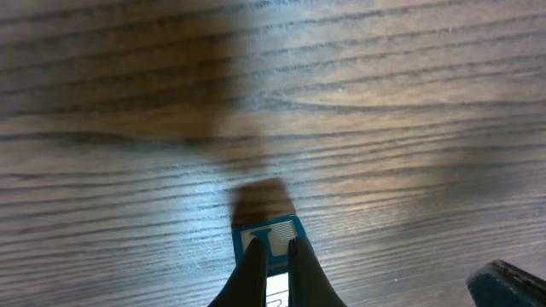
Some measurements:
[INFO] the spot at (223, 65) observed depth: 91 mm
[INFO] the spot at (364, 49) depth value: 100 mm
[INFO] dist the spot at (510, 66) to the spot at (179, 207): 151 mm
